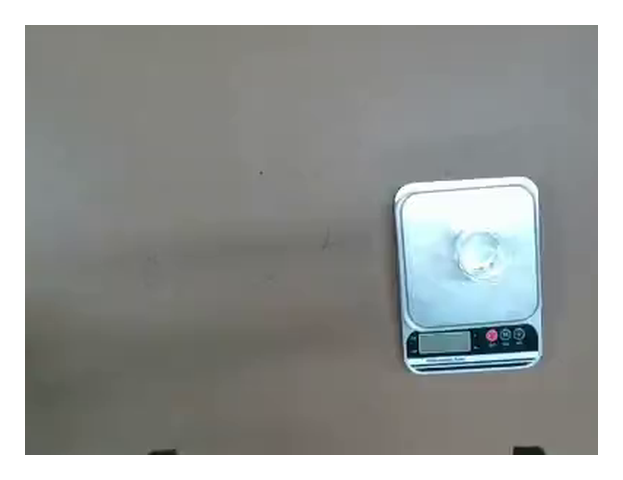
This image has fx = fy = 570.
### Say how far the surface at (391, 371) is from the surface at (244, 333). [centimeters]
16.6 centimeters

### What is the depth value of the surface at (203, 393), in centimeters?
64.1 centimeters

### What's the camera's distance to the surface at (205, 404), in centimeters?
64.2 centimeters

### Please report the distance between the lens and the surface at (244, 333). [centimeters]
62.7 centimeters

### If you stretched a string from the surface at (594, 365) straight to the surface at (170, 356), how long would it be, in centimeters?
46.5 centimeters

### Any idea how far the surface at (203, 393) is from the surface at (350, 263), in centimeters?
22.0 centimeters

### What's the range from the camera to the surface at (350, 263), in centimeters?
60.3 centimeters

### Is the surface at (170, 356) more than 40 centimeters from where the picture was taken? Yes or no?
Yes

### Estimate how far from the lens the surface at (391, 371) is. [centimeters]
60.9 centimeters

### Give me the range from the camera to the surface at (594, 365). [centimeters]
57.7 centimeters

